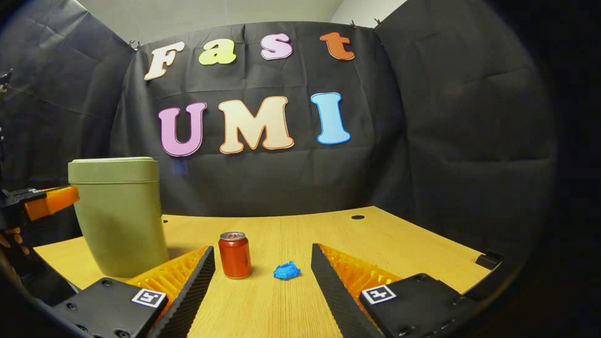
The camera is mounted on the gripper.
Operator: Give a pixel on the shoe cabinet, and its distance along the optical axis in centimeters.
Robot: No shoe cabinet in view, so I can't say.
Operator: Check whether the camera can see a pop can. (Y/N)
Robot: Y
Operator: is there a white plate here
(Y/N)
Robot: N
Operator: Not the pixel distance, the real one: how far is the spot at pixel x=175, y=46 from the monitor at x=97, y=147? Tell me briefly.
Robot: I don't see any monitor in this image.
